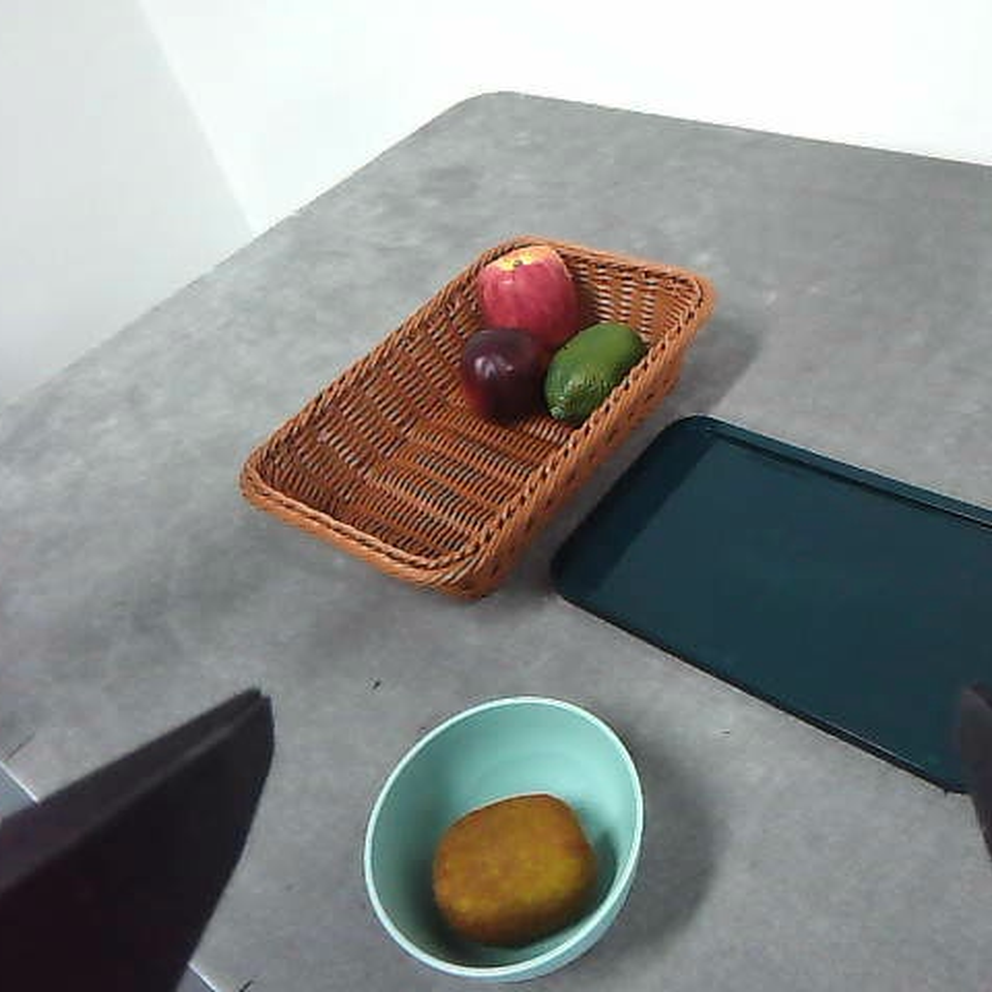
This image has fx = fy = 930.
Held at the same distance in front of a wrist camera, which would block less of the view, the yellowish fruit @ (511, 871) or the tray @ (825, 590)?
The yellowish fruit.
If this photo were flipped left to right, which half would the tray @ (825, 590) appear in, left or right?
Left.
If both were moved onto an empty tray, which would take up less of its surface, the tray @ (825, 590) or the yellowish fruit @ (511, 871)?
The yellowish fruit.
